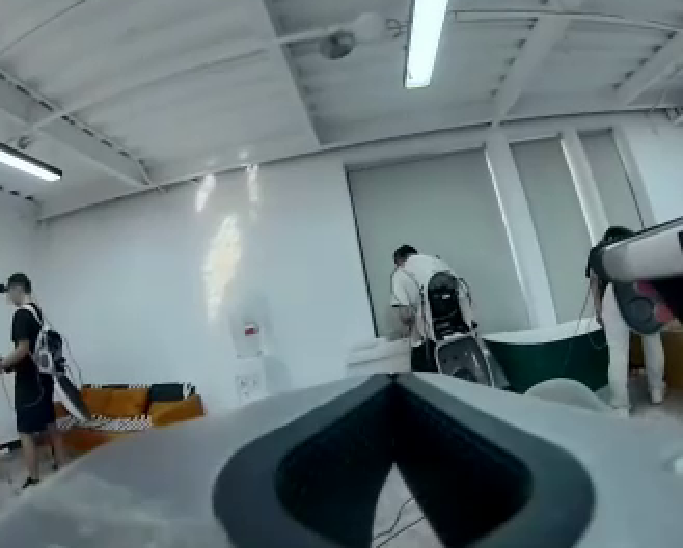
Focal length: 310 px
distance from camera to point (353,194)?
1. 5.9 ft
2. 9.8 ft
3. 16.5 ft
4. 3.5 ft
2
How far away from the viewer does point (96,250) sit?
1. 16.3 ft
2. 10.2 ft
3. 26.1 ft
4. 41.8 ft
2
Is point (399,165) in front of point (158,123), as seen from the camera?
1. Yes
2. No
2
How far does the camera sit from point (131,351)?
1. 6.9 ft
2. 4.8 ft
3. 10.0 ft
3
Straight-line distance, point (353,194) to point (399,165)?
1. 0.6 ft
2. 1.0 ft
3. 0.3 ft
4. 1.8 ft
4
